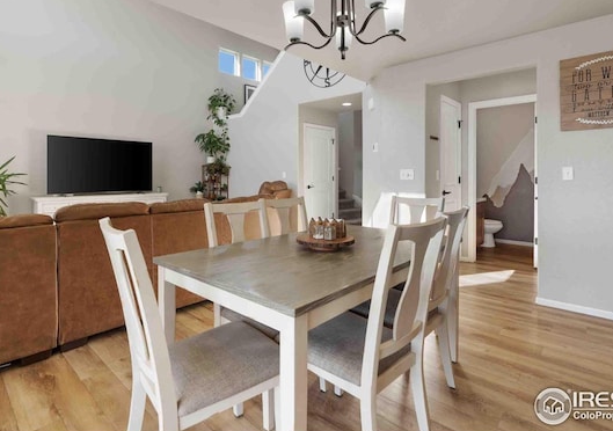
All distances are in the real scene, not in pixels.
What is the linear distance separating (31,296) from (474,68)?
12.6ft

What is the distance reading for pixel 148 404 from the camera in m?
1.71

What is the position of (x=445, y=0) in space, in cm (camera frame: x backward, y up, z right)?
(-235, 148, 96)

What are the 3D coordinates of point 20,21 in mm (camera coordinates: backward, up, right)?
(-5069, 2876, -4235)

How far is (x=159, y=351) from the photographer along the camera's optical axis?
105 cm

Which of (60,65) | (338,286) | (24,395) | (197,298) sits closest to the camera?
(338,286)

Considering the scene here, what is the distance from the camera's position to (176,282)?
1.43 metres

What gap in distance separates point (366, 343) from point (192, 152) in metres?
6.78

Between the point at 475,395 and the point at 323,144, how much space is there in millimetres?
5014

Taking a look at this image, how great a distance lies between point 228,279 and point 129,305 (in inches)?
12.7

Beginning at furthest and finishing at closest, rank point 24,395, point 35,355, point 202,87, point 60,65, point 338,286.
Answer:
1. point 202,87
2. point 60,65
3. point 35,355
4. point 24,395
5. point 338,286

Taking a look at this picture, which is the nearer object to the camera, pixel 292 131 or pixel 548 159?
pixel 548 159

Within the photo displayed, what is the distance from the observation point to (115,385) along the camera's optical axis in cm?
187

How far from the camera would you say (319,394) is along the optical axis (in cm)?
180

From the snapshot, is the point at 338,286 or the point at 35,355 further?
the point at 35,355

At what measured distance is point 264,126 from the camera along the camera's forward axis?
6281 mm

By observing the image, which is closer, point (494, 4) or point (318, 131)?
point (494, 4)

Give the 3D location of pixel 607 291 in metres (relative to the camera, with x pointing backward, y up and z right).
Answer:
(-2.74, -0.58, 2.31)

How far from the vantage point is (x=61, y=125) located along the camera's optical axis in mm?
5522

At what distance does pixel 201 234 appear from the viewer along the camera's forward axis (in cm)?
280

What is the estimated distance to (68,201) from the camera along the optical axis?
5251mm

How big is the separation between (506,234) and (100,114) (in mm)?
7034

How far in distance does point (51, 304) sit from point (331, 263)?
178cm
